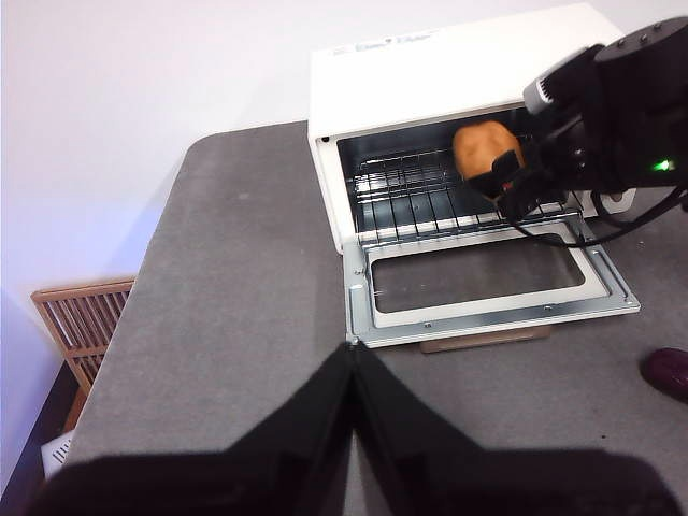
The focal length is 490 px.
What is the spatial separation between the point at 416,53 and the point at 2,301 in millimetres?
1269

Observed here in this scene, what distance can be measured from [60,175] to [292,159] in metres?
0.534

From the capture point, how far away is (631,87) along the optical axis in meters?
0.323

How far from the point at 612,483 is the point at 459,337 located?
48.1 centimetres

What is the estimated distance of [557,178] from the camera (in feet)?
1.326

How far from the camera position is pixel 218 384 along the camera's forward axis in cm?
54.3

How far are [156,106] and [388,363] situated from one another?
0.685 m

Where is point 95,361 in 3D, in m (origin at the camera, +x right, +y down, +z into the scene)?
(-0.766, 0.308, 1.465)

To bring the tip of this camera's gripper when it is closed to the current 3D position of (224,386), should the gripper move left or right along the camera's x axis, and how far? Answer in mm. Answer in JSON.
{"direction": "left", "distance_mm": 142}

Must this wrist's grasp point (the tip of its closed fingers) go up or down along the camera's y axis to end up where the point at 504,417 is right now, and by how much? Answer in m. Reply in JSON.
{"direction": "down", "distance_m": 0.122}

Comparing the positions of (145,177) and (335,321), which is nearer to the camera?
(335,321)

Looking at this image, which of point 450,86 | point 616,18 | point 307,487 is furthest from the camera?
point 616,18

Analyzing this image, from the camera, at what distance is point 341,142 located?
560 millimetres

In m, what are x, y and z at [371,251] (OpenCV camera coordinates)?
(0.024, -0.009, 0.593)

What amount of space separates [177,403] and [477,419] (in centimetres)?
31.7

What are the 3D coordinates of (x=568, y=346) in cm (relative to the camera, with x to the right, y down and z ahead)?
(22.4, 9.1, 50.7)

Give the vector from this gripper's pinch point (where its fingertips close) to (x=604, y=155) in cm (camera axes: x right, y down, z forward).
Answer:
(18.5, -10.6, 23.8)

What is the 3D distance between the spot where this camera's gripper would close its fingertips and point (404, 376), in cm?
40.5

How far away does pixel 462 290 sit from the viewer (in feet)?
1.909

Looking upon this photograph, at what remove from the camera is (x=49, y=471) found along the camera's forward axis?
132.6 centimetres

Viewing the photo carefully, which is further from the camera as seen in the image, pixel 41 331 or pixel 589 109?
pixel 41 331

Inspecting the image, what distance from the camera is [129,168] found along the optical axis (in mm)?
1007

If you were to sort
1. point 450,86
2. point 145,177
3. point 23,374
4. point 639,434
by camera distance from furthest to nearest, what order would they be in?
point 23,374, point 145,177, point 450,86, point 639,434

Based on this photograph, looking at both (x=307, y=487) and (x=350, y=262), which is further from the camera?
(x=350, y=262)

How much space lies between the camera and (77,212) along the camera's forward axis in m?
1.092

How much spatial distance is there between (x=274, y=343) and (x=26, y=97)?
0.722 meters

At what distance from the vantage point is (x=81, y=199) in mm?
1064
